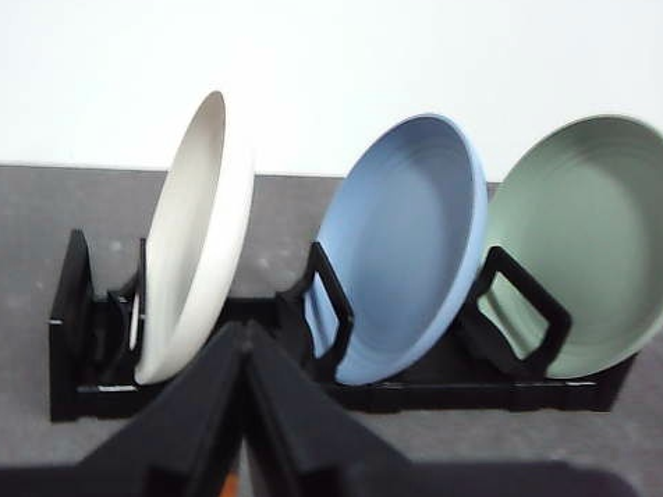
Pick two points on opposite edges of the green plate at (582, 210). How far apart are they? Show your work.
True size ≈ 19.7 cm
Opposite edges: (581, 120), (581, 375)
Size in the image = 375 − 120 = 255 px
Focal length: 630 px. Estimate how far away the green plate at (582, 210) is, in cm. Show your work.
Distance = focal length × true size ÷ size in the image = 630 × 19.7 ÷ 255 = 48.7 cm
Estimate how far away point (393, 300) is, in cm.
45.5
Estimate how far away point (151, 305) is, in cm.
43.5
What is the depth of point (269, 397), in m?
0.10
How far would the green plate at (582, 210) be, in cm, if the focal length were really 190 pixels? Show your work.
Distance = focal length × true size ÷ size in the image = 190 × 19.7 ÷ 255 = 14.7 cm
